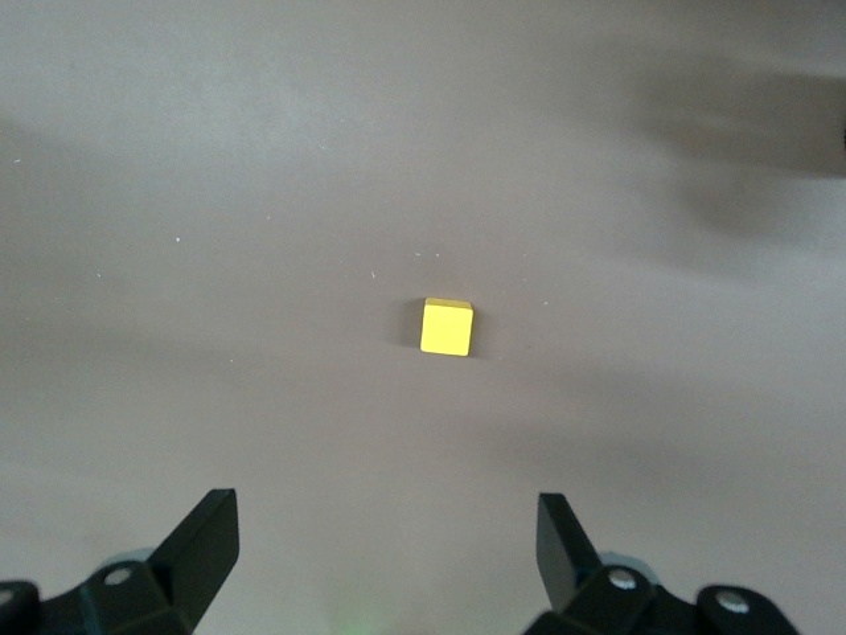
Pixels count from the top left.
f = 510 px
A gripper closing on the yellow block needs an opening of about 4.8 cm.
